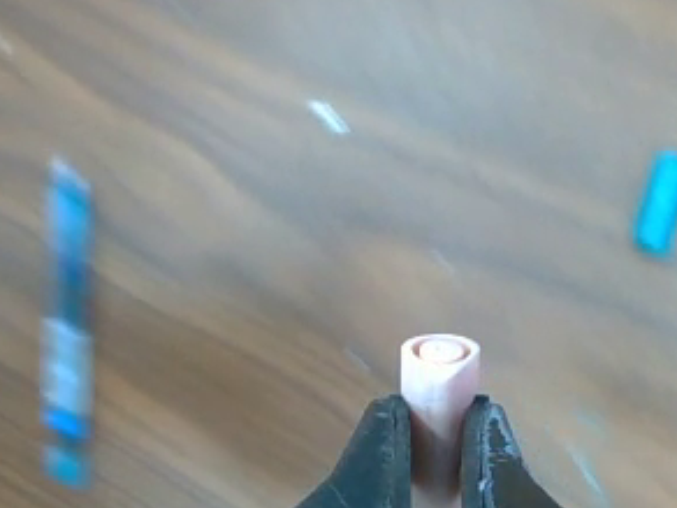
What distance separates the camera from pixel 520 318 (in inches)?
12.08

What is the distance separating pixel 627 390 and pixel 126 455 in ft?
0.619

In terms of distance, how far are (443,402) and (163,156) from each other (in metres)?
0.245

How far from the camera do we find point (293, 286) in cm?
33.6

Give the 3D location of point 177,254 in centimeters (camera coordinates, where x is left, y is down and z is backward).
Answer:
(6.0, 0.0, -35.3)

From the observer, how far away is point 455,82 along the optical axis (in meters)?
0.321

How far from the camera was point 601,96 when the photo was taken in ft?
0.996

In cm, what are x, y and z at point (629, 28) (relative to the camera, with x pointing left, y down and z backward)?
(-9.8, -7.6, -30.2)

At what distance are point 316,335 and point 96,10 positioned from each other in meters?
0.156

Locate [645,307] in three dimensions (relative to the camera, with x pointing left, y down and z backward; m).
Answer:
(-0.102, 0.017, -0.293)

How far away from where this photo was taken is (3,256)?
0.379 meters

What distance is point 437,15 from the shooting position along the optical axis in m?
0.326

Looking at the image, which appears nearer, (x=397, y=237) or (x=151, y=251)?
(x=397, y=237)

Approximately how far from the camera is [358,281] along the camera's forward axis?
328mm

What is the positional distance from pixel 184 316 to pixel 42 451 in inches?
3.16

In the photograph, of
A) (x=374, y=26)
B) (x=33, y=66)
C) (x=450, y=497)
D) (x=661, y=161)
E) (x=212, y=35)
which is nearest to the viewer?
(x=450, y=497)

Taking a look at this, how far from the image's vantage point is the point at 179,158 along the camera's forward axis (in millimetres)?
355

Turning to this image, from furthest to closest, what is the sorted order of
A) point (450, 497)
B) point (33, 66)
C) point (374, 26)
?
point (33, 66)
point (374, 26)
point (450, 497)

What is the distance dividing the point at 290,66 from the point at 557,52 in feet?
0.319

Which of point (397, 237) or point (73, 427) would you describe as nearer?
point (397, 237)

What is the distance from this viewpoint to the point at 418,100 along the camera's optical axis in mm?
325

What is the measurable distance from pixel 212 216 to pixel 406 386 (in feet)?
0.724
